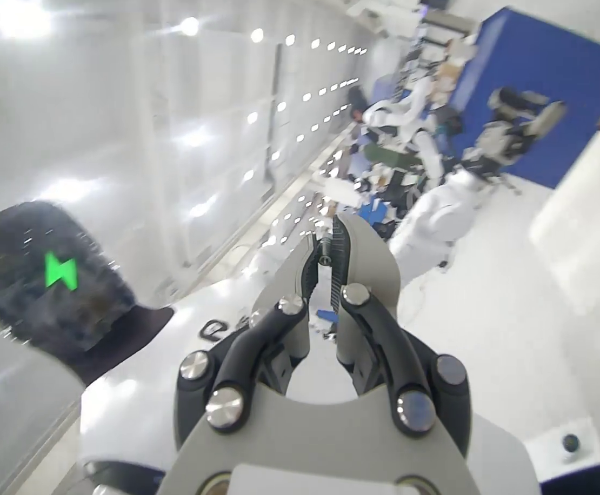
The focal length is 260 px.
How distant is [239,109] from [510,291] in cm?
443.3

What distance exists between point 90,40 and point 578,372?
151.98 inches

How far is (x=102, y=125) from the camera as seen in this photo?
2.813 m

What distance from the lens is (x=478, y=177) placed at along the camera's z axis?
1.323ft

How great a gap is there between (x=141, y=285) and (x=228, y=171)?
239.3 cm

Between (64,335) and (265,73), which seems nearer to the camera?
(64,335)

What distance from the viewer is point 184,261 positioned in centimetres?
472.6

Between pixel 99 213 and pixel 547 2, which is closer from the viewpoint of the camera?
pixel 547 2

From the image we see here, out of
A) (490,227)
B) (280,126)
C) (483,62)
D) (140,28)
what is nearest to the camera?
(483,62)

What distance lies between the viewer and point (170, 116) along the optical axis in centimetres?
337.0

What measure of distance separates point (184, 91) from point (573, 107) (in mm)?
3916

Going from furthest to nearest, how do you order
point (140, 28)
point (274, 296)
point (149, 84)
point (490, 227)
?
point (149, 84) > point (140, 28) > point (490, 227) > point (274, 296)

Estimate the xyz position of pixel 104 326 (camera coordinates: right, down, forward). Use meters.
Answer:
(-0.266, 0.108, 0.361)

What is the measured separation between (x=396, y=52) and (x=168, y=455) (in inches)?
277.90

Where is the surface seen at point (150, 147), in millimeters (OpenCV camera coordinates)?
(-1928, -1309, 3343)

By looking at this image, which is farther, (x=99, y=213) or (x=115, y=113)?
(x=99, y=213)

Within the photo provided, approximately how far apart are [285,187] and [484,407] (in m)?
5.790

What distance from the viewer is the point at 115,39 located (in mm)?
2508

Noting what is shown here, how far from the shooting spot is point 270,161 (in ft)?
18.591

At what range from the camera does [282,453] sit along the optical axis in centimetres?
5.5

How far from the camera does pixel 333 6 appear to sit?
492.9 centimetres

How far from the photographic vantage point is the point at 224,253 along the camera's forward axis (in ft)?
17.978

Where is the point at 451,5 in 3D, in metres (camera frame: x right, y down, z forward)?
(2.755, -4.417, 4.082)
